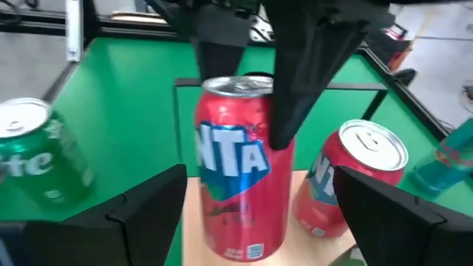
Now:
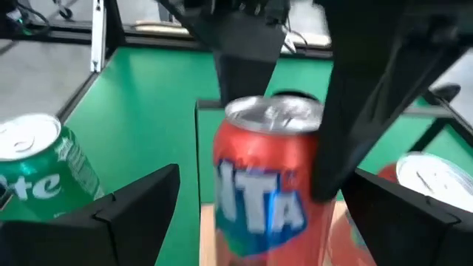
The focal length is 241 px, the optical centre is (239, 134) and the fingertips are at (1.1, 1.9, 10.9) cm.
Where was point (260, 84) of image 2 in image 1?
[231, 65]
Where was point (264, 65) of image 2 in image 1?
[234, 48]
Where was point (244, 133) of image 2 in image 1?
[219, 99]
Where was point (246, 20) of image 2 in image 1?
[217, 11]
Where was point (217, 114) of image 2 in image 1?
[195, 90]
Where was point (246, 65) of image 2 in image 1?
[219, 49]
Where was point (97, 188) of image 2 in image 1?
[86, 168]
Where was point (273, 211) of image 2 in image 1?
[243, 159]
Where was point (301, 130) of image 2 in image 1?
[260, 93]
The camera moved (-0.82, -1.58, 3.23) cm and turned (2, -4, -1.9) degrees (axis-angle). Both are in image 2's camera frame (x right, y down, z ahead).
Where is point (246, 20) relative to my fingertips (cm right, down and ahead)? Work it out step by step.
In image 1: (217, 11)
Lens distortion: small
Corrected for the turn = (217, 11) rotated by (-2, 4, 1.9) degrees = (238, 21)
Parallax in x = 238 - 246 = -8 px, too small to triangulate
Estimated depth ≈ 12.4 cm
Right of the camera = (x - centre x) × depth / focal length = (246 - 239) × 12.4 / 241 = 0.4 cm
Down from the camera = (y - centre y) × depth / focal length = (20 - 134) × 12.4 / 241 = -5.9 cm
Offset = (right, down, depth) - fingertips = (0.4, -5.9, 12.4) - (1.1, 1.9, 10.9) = (-0.7, -7.8, 1.5) cm
Between the fingers? no
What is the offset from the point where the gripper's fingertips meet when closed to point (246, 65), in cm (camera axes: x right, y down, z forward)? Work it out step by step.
In image 1: (219, 49)
Lens distortion: small
Corrected for the turn = (219, 49) rotated by (-2, 4, 1.9) degrees = (239, 58)
Parallax in x = 239 - 246 = -7 px, too small to triangulate
Estimated depth ≈ 13.3 cm
Right of the camera = (x - centre x) × depth / focal length = (246 - 239) × 13.3 / 241 = 0.4 cm
Down from the camera = (y - centre y) × depth / focal length = (65 - 134) × 13.3 / 241 = -3.8 cm
Offset = (right, down, depth) - fingertips = (0.4, -3.8, 13.3) - (1.1, 1.9, 10.9) = (-0.7, -5.7, 2.4) cm
Between the fingers? no
